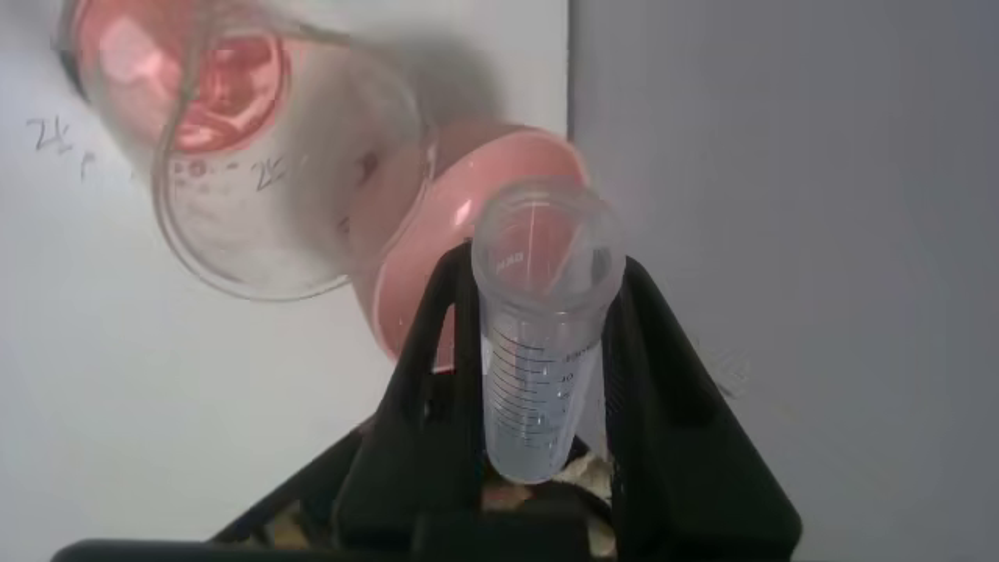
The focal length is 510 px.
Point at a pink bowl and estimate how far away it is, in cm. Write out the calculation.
Location: (490, 145)
Edges: (359, 300), (543, 131)
Apparent span = √((543 - 359)² + (300 - 131)²) = 250 px
Actual span ≈ 11.8 cm
Distance from the camera = focal length · actual span / apparent span = 510 · 11.8 / 250 = 24.1 cm
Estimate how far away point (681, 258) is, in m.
0.367
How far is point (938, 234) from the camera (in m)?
0.227
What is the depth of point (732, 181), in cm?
29.6
